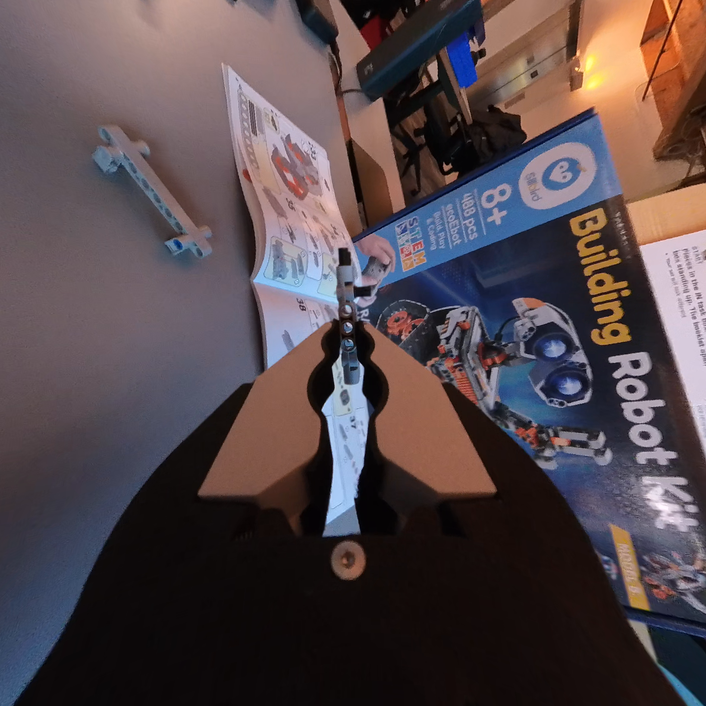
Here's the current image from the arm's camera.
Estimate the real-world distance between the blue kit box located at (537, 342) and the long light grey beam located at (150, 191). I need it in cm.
Approx. 25.9 cm
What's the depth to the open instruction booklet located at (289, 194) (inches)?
Approx. 10.1 in
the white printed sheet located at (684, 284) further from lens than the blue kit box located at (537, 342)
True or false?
True
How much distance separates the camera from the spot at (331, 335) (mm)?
Approx. 123 mm
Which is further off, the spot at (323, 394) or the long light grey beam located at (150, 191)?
The long light grey beam located at (150, 191)
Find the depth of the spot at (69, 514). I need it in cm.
Approx. 11.9 cm
